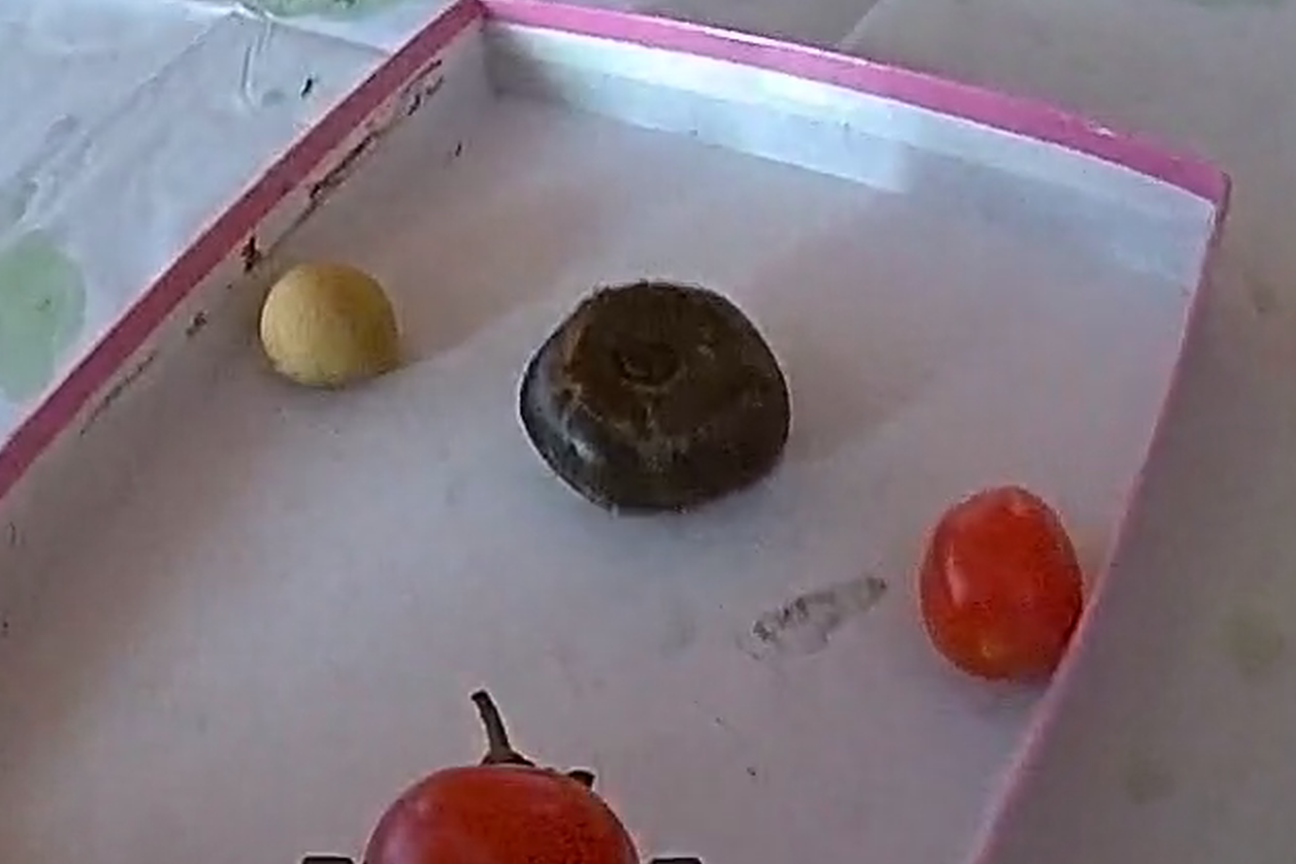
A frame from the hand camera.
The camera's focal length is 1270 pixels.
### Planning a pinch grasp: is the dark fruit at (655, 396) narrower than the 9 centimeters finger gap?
Yes

